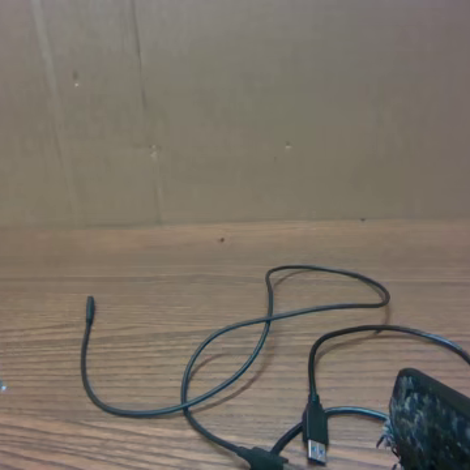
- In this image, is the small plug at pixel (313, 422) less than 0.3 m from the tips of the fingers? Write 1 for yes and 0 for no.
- 1
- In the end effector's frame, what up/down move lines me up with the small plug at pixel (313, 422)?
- down 0.169 m
